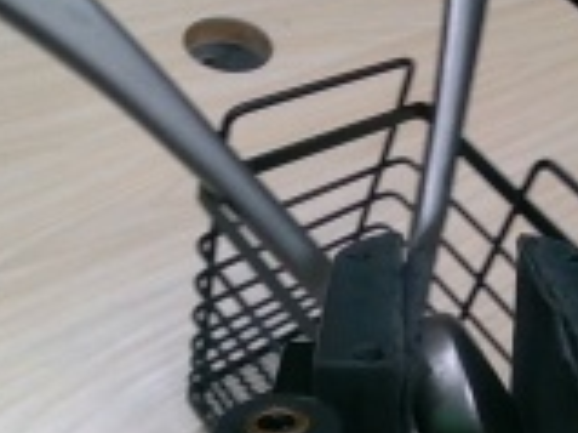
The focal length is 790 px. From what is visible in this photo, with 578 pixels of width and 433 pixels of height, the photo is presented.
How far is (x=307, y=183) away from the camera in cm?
39.3

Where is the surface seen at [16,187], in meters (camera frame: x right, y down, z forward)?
(-0.118, -0.012, 0.368)

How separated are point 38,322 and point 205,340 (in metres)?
0.097

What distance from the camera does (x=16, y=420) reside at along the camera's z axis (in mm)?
296

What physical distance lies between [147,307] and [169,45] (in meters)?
0.173

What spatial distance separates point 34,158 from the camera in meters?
0.382

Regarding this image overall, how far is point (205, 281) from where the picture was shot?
0.236 m

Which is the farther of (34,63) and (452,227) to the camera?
(34,63)

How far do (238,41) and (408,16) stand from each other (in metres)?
0.115

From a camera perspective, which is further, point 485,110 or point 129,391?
point 485,110

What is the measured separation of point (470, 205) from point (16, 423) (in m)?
0.231

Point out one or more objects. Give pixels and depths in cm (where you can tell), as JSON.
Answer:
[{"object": "silver metal spoon", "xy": [452, 158], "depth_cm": 22.5}, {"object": "black wire caddy", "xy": [354, 176]}]

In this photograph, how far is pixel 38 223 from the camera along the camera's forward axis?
0.356 m

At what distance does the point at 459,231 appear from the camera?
1.265 feet

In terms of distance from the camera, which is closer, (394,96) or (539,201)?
(539,201)

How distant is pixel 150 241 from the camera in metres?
0.357

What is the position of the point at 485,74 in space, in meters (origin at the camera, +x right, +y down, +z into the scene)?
(0.119, -0.086, 0.471)

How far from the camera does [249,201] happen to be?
20.1 cm
